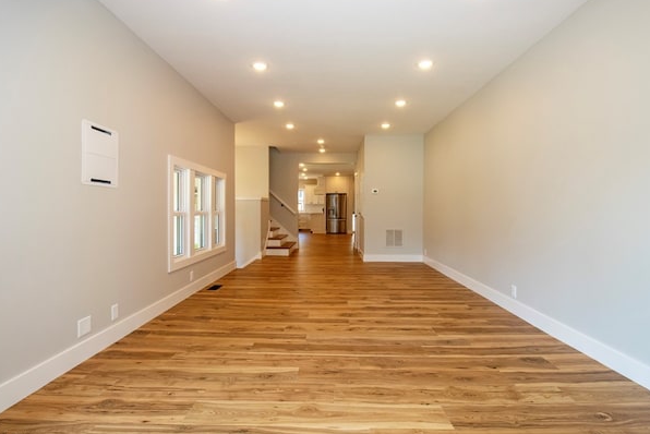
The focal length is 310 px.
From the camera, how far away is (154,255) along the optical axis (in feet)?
10.3

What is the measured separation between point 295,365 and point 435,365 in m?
1.00

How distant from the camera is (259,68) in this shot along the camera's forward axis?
3.40m

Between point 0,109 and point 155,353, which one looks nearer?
point 0,109

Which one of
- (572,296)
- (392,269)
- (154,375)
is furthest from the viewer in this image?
(392,269)

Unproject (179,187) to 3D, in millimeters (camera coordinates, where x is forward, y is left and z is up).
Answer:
(3827, 1802, 372)

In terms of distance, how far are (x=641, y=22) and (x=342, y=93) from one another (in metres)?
2.85

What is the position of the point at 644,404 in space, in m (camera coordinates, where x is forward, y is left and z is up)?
(1.75, -1.81, -1.06)

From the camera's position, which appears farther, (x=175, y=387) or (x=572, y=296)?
(x=572, y=296)

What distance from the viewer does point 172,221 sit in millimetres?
3489

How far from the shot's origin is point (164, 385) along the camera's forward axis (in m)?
1.94

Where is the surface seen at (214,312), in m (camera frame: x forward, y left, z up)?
(3.35, 1.20, -1.03)

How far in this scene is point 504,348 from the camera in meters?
2.49

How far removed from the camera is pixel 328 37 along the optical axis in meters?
2.81

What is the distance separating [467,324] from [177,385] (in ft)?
8.36

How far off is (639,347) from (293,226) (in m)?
7.75

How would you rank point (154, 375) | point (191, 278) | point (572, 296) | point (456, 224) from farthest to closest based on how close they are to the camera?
point (456, 224)
point (191, 278)
point (572, 296)
point (154, 375)

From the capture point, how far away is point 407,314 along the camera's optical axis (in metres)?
3.31

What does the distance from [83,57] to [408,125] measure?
4.97 meters

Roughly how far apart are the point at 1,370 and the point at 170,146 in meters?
2.38

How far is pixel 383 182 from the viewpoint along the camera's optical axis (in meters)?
6.64

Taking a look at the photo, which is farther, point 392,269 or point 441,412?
point 392,269

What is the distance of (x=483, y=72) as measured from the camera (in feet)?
11.5
